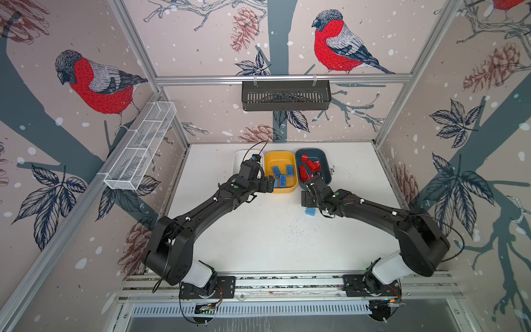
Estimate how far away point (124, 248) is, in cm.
76.5
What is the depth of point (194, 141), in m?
1.263
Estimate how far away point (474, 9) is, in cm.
66.0
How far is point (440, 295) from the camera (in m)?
0.735
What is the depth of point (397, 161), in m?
1.079
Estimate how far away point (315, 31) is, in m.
0.831
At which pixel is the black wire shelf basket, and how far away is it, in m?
(270, 96), 1.081 m
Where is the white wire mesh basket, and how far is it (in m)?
(126, 173), 0.707 m
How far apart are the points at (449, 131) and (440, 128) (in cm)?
4.2
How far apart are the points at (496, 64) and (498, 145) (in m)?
0.236
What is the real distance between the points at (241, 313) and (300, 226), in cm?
39.0
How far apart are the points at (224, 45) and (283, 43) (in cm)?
25.2
